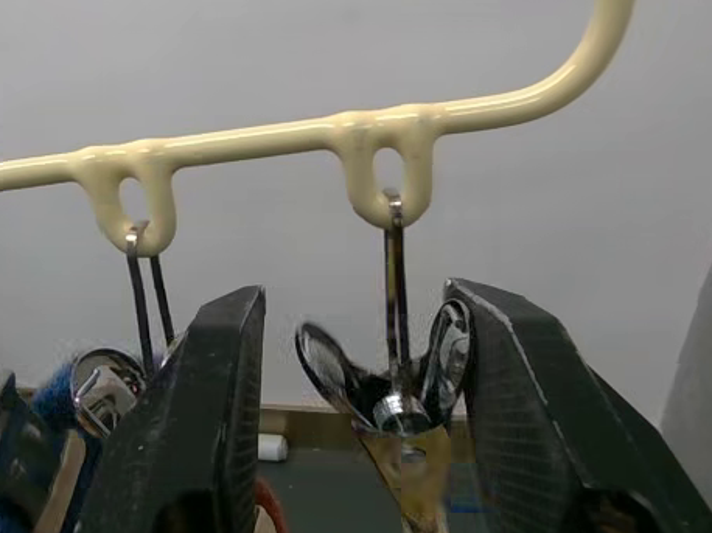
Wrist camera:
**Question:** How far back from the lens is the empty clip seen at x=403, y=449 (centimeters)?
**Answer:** 10.6 cm

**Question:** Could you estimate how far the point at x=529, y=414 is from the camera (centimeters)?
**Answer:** 7.3 cm

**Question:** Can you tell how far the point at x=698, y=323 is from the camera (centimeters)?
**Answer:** 85.1 cm

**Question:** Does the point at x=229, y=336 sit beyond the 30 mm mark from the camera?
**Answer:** Yes

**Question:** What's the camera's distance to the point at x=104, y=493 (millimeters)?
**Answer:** 61 mm

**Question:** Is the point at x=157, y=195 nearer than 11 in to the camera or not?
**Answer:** Yes

